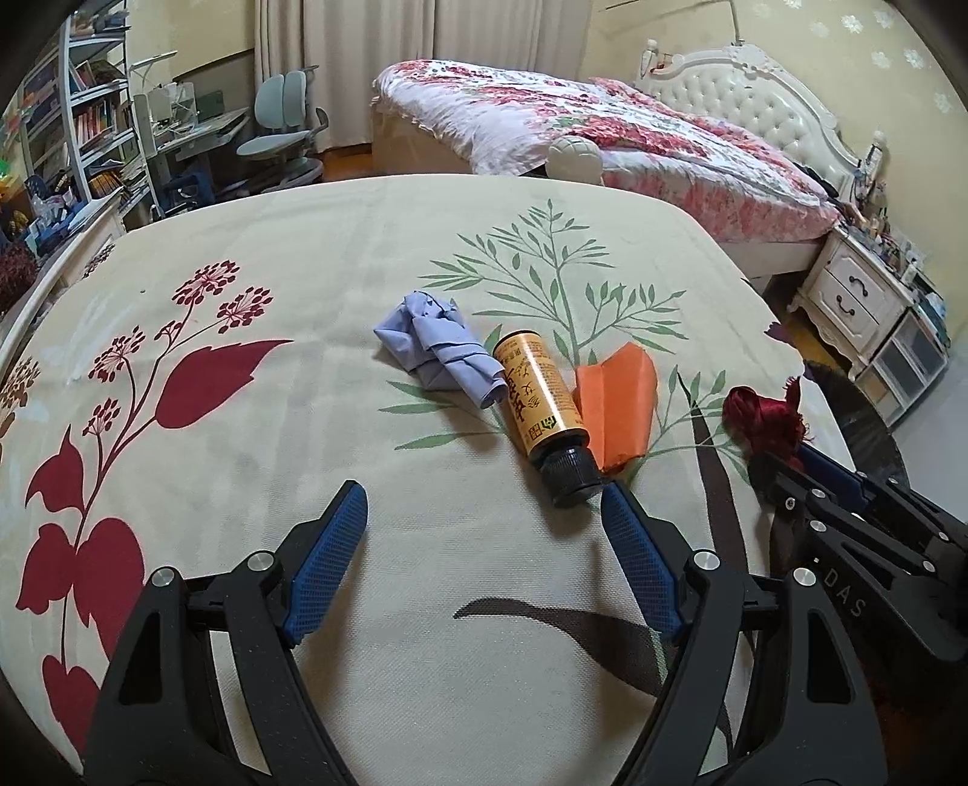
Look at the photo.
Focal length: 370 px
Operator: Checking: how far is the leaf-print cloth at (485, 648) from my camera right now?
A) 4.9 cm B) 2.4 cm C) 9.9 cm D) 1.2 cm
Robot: C
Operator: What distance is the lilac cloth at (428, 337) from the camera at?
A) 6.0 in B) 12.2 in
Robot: A
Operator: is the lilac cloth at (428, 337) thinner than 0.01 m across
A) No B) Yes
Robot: A
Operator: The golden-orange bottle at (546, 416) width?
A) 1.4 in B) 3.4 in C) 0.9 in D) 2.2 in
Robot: C
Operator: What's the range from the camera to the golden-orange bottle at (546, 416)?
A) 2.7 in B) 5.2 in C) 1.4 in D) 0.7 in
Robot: B
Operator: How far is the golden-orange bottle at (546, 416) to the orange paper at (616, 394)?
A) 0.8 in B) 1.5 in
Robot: B
